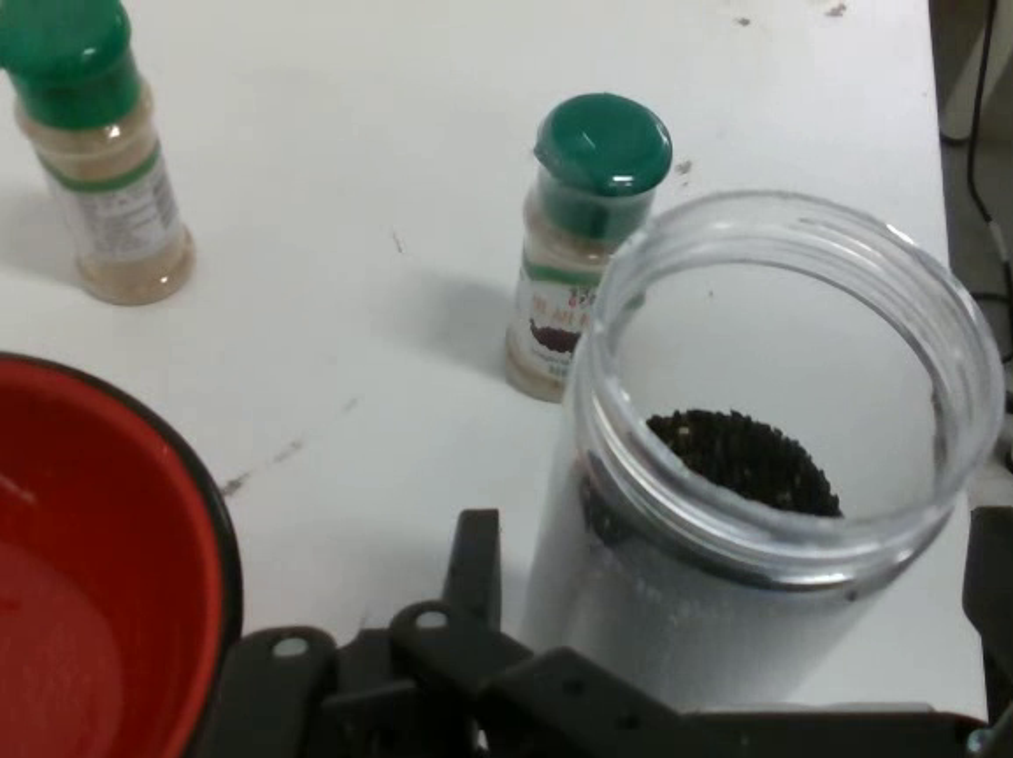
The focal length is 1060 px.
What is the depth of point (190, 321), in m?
0.361
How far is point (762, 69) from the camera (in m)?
0.462
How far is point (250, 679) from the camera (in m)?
0.123
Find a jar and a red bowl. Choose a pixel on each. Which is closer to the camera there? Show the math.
Jar: pixel (782, 307), depth ≈ 18.3 cm
Red bowl: pixel (118, 551), depth ≈ 28.8 cm
Depths: 18.3 < 28.8
Answer: jar
